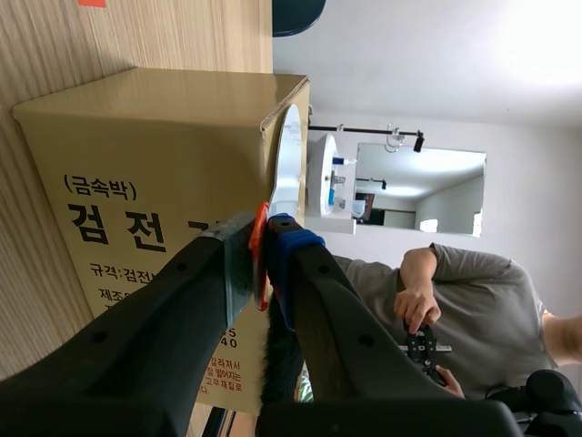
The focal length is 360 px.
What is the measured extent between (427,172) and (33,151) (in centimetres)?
278.9

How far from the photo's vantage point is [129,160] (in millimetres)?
134

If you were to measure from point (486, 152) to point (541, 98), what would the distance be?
506 millimetres

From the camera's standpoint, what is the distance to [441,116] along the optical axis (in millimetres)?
2452

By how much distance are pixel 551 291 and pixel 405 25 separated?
2042 millimetres

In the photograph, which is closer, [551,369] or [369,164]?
[551,369]

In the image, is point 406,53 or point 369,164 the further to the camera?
point 369,164

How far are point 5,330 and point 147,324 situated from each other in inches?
4.84

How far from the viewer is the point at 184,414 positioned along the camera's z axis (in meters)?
0.077

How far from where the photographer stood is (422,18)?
4.875 ft

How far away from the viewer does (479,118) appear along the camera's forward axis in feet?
7.929

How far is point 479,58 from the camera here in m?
1.727

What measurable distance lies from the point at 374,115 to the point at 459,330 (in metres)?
1.934

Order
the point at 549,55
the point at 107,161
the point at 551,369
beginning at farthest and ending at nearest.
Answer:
the point at 549,55 → the point at 551,369 → the point at 107,161

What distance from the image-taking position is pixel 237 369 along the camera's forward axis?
186 mm

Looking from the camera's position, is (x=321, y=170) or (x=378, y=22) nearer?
(x=378, y=22)

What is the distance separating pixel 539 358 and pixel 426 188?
193.1cm

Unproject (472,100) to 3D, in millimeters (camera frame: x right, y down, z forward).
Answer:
(1088, -714, 2174)

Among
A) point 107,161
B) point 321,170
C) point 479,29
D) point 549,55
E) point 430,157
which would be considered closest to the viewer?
point 107,161

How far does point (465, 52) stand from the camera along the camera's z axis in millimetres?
1689

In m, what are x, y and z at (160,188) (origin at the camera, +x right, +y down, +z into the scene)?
(-0.052, -0.011, 0.137)

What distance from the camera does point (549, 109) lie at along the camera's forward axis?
216.9 cm

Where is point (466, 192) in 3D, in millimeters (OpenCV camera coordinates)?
(1256, -176, 2613)
